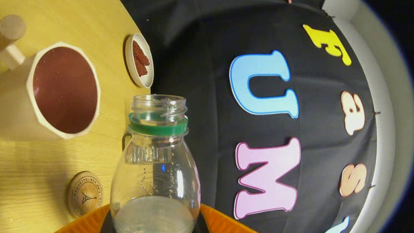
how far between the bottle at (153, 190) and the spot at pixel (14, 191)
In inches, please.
7 in
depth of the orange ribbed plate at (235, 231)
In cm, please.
9 cm
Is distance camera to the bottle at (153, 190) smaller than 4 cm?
nope
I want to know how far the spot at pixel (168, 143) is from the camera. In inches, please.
4 in
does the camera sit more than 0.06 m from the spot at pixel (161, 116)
yep
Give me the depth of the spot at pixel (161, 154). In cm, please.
9 cm
